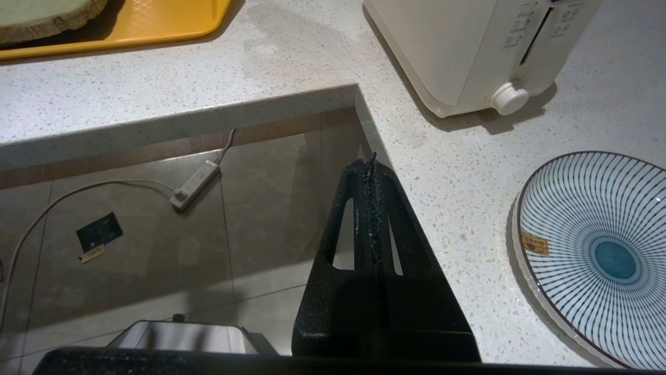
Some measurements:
(1) Guess how far pixel column 156, row 315 is from the lens.
Solution: ~103.4 centimetres.
(2) Which is closer: pixel column 251, row 248, pixel column 98, row 139?
Solution: Pixel column 98, row 139.
(3) Given 40 centimetres, is the striped plate @ column 603, row 255 nearer the camera than that? Return a boolean.
Solution: True
